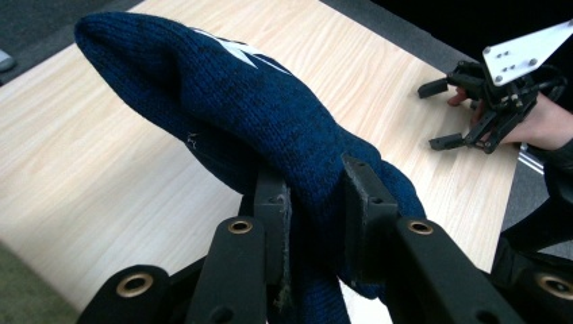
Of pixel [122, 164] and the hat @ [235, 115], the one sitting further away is pixel [122, 164].
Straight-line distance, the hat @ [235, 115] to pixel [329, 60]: 411 millimetres.
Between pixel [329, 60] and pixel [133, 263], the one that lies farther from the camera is pixel [329, 60].
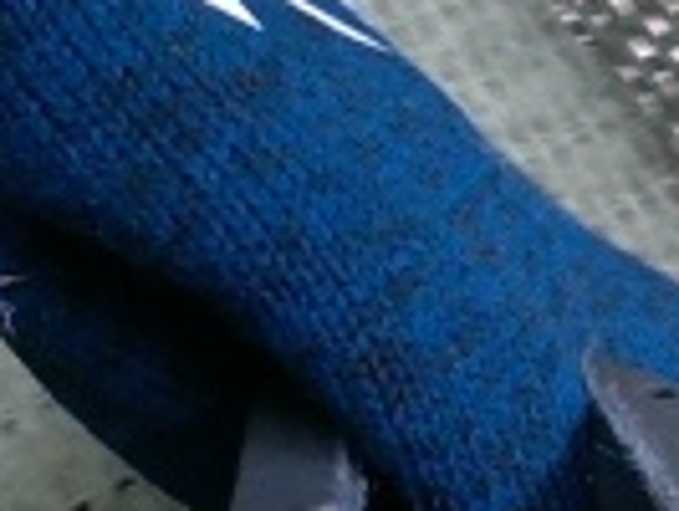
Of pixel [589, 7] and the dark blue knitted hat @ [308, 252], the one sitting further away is pixel [589, 7].
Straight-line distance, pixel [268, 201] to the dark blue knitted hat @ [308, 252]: 5 millimetres.
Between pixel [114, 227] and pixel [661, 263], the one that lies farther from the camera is pixel [661, 263].
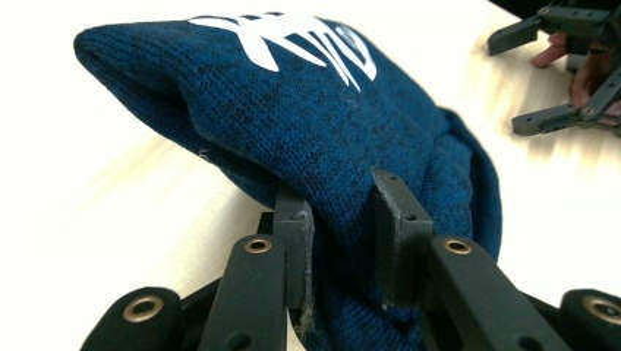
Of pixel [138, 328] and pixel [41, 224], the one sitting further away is pixel [41, 224].
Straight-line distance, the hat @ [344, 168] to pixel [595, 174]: 296 millimetres.
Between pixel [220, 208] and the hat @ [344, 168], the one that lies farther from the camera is pixel [220, 208].
